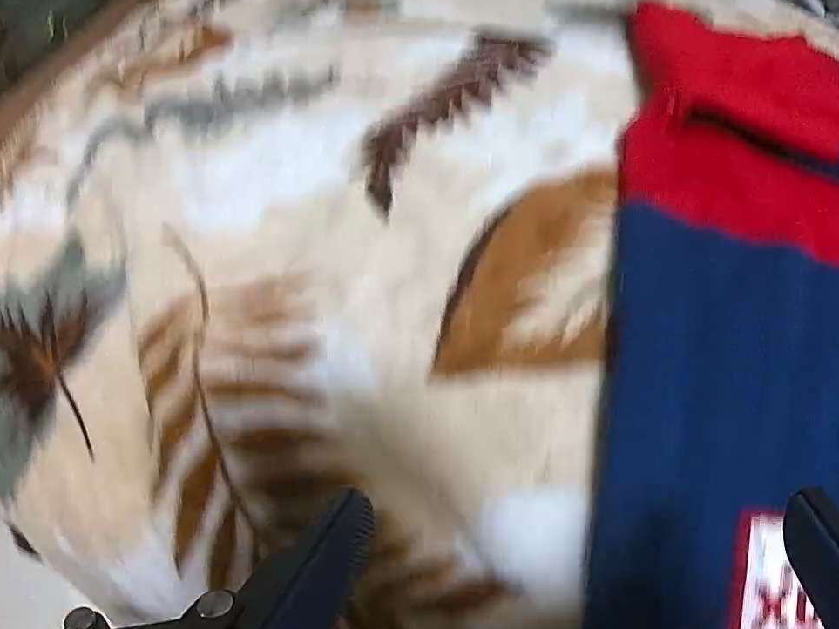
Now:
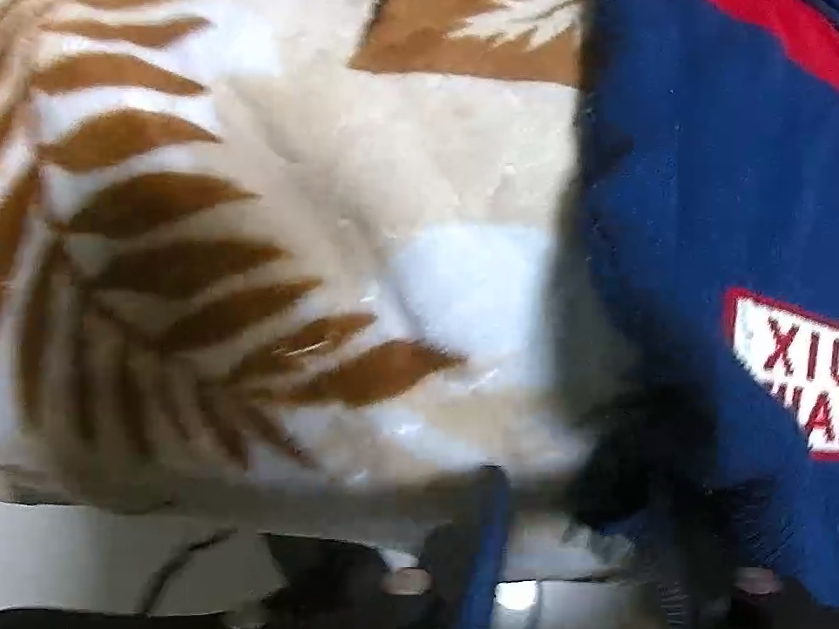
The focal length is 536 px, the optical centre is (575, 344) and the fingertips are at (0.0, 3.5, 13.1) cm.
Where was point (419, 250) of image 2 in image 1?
[488, 515]
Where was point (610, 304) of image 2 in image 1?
[628, 549]
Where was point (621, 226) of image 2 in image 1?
[636, 491]
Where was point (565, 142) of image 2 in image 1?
[594, 417]
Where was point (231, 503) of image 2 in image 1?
out of view
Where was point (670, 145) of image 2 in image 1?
[681, 400]
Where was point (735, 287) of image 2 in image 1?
[749, 509]
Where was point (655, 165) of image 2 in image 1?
[667, 425]
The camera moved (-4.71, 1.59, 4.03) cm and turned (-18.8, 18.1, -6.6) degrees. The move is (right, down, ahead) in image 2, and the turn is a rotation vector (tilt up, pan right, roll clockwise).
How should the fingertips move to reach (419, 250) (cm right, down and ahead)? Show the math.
Match in image 1: (488, 515)
Lens distortion: small
Without the rotation = (488, 515) rotated by (18.8, -18.1, 6.6) degrees = (295, 319)
Disparity in x = 295 - 419 = -124 px
Pixels from centre = 295 - 575 = -280 px
Depth = (focal length × move right - pixels from centre × move ahead) / disparity = (536 × (-4.71) - (-280) × 4.03) / (-124) = (-2524.56 - (-1128.4)) / (-124) = -1396.16 / (-124) = 11.3 cm
Right of the camera = (x - centre x) × depth / focal length = (419 - 575) × 11.3 / 536 = -3.3 cm
Down from the camera = (y - centre y) × depth / focal length = (250 - 344) × 11.3 / 536 = -2.0 cm
From the fingertips = (right, down, depth) - fingertips = (-3.3, -2.0, 11.3) - (0.0, 3.5, 13.1) = (-3.3, -5.5, -1.8) cm
Between the fingers? no
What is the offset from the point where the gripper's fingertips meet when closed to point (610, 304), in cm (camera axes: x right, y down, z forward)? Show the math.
Match in image 1: (628, 549)
Lens distortion: small
Without the rotation = (628, 549) rotated by (18.8, -18.1, 6.6) degrees = (444, 360)
Disparity in x = 444 - 610 = -166 px
Pixels from centre = 444 - 575 = -131 px
Depth = (focal length × move right - pixels from centre × move ahead) / disparity = (536 × (-4.71) - (-131) × 4.03) / (-166) = (-2524.56 - (-527.93)) / (-166) = -1996.63 / (-166) = 12.0 cm
Right of the camera = (x - centre x) × depth / focal length = (610 - 575) × 12.0 / 536 = 0.8 cm
Down from the camera = (y - centre y) × depth / focal length = (304 - 344) × 12.0 / 536 = -0.9 cm
From the fingertips = (right, down, depth) - fingertips = (0.8, -0.9, 12.0) - (0.0, 3.5, 13.1) = (0.8, -4.4, -1.1) cm
Between the fingers? no
